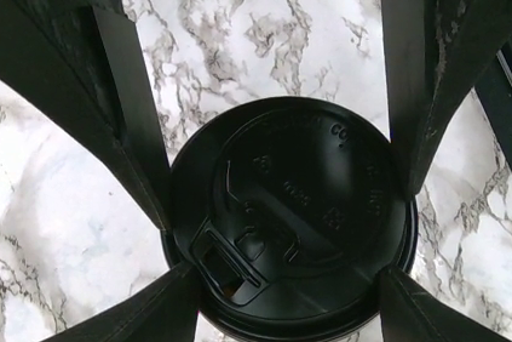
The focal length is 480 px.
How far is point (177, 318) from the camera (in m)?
0.121
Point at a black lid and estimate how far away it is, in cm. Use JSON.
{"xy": [294, 214], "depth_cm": 15.3}
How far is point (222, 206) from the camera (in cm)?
15.3
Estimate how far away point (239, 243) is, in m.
0.149
